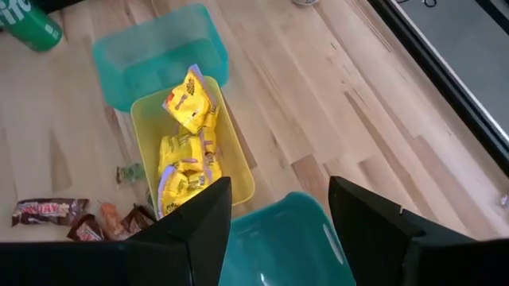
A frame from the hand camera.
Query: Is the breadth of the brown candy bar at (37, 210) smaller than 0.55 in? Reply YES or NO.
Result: NO
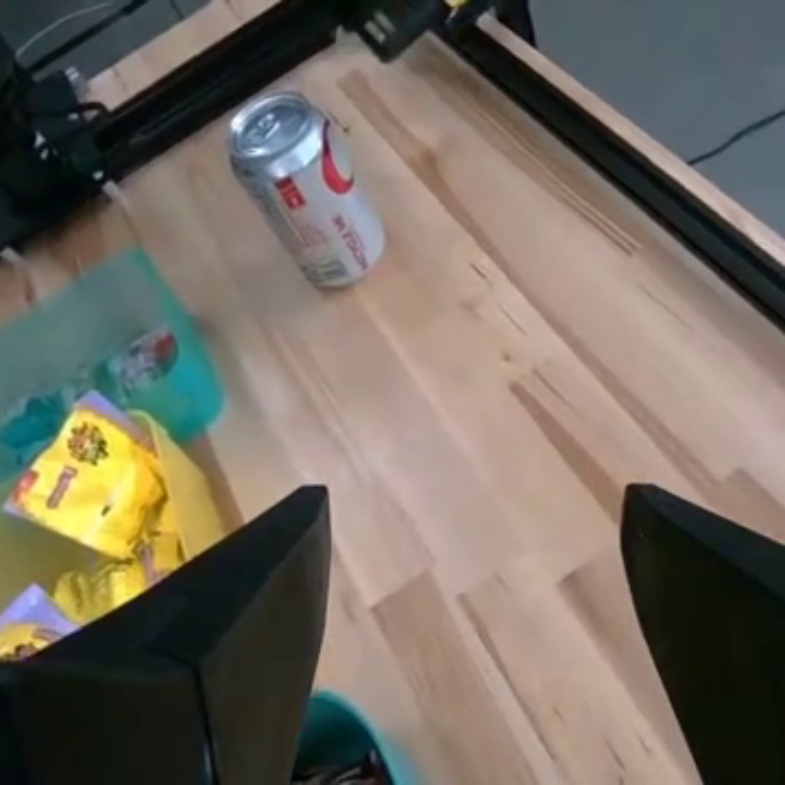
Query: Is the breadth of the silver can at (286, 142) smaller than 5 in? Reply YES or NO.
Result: YES
